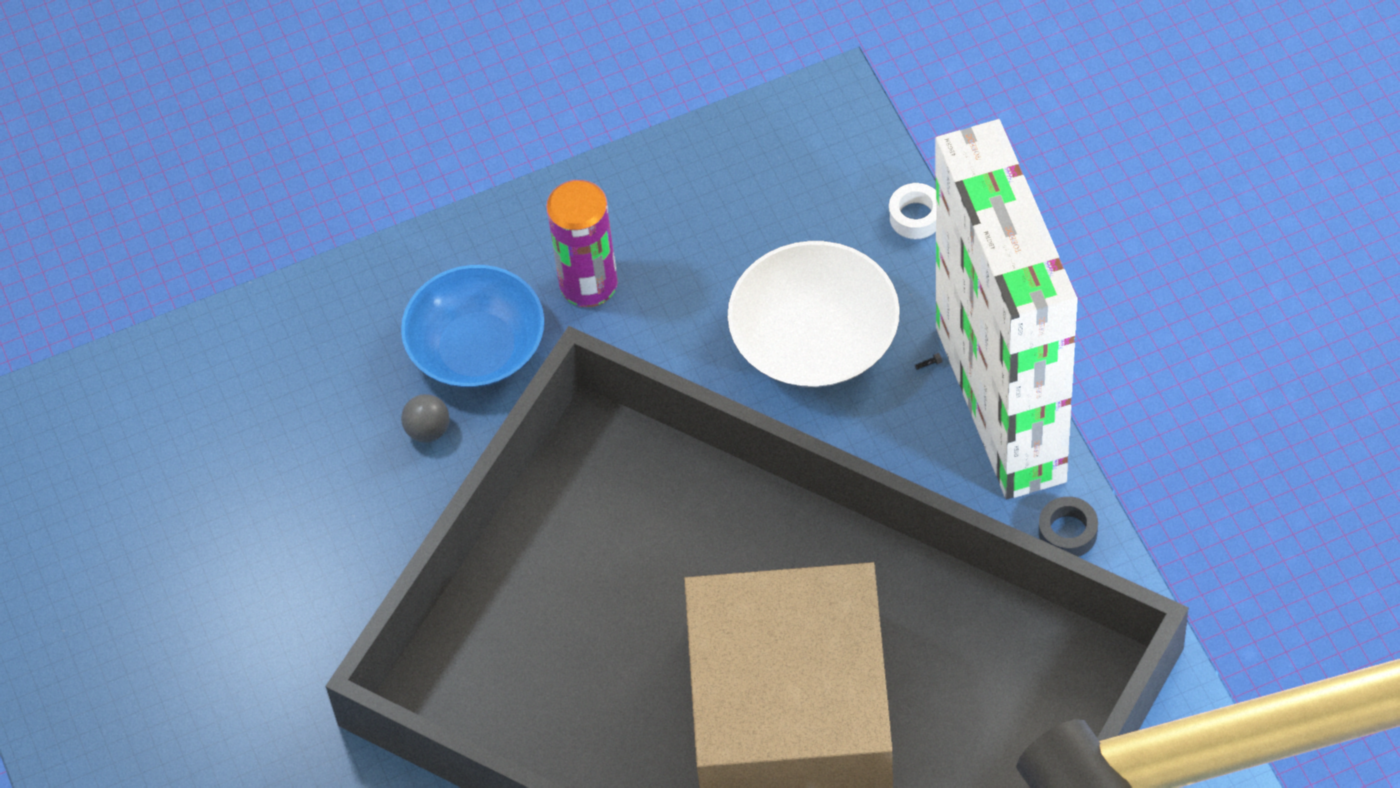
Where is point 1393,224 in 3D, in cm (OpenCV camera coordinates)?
(82.0, -20.0, 440.0)

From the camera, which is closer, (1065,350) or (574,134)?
(1065,350)

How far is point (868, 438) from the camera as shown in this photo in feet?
10.759

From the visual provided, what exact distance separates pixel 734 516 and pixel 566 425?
0.178m

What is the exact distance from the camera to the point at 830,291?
11.000 feet

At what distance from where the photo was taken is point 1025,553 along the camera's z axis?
3135mm

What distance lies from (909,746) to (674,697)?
204 millimetres

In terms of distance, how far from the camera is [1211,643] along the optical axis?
4.127m

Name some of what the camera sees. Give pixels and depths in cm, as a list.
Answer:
- ball (425, 418): 326.9 cm

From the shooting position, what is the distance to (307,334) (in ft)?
11.053

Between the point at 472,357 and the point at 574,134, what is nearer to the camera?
the point at 472,357

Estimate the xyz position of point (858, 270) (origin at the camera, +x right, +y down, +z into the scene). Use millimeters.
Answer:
(142, -111, 3340)

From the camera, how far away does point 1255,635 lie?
412.9 centimetres

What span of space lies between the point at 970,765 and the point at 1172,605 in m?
0.215

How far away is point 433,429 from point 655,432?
0.196 meters

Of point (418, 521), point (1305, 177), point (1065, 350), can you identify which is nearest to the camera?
point (1065, 350)

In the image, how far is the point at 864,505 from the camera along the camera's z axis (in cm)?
321.9

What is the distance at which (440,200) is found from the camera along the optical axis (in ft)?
14.747
